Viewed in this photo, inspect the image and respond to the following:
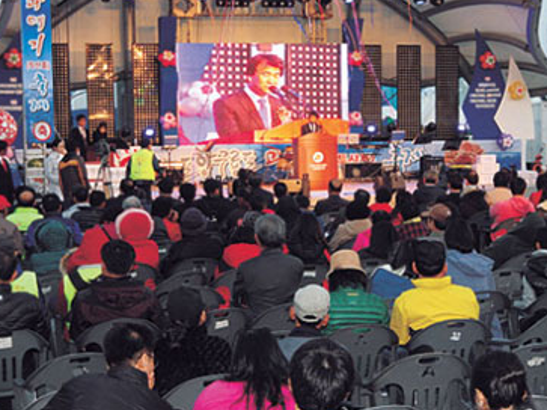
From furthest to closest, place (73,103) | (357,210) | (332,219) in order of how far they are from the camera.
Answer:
(73,103)
(332,219)
(357,210)

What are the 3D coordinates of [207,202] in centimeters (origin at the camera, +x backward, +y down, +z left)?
(-983, -2, 64)

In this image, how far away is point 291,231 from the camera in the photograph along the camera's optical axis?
7.70 meters

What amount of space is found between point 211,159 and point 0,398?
616 inches

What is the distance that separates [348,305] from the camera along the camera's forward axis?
5.29 m

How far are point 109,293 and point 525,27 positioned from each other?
22.7 meters

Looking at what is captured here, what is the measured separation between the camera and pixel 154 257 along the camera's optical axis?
7277mm

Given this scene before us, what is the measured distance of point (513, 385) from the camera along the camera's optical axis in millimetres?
3001

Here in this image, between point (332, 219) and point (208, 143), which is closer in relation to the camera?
point (332, 219)

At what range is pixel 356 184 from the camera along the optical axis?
20.3 meters

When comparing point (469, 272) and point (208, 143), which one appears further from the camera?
point (208, 143)

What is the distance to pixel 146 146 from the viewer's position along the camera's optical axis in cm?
1599

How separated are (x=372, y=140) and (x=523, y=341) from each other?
1665cm

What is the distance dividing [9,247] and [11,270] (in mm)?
333

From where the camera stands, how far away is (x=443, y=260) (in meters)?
5.12

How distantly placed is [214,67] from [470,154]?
6379 millimetres

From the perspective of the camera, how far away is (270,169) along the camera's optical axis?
20.2 meters

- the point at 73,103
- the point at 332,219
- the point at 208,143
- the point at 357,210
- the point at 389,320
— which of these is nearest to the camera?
the point at 389,320

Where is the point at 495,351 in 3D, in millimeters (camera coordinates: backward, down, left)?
(-3156, 462, -695)

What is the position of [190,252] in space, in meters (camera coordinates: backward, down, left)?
(-7.37, 0.34, 0.60)

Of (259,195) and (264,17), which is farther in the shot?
(264,17)

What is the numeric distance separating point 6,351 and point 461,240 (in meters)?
2.75

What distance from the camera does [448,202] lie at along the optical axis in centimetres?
914
